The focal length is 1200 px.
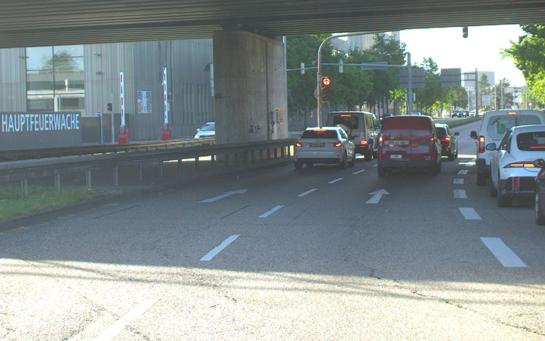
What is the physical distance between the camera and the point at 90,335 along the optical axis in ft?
26.7

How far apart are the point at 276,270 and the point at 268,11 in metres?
32.6

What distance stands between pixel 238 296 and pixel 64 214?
8861 mm

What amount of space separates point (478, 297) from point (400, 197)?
39.8 feet

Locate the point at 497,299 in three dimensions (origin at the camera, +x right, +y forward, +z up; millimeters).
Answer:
(1874, 10064, -1066)

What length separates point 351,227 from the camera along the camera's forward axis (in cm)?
1611

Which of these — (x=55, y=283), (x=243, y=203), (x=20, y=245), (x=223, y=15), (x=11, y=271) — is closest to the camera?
(x=55, y=283)

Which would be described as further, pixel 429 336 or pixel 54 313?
pixel 54 313

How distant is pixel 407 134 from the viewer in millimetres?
34933

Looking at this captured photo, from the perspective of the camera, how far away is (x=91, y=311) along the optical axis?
9.27 m

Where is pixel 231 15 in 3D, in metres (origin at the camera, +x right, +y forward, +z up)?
(-1.52, 44.06, 5.65)

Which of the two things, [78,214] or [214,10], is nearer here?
[78,214]

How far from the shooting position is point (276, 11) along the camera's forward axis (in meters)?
43.4

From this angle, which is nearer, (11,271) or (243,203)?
(11,271)

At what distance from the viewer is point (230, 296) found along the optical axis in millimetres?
9915

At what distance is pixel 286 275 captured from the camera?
11381 mm

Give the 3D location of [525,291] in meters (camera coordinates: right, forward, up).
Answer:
(2.19, 10.45, -1.04)

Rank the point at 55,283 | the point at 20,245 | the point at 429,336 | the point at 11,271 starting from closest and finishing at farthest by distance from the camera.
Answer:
the point at 429,336 < the point at 55,283 < the point at 11,271 < the point at 20,245

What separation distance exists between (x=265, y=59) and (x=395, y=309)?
35.9m

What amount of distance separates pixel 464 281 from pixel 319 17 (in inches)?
1348

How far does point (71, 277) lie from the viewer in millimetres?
11087

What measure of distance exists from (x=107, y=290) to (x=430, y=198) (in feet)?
42.9

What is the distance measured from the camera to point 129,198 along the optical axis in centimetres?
2196
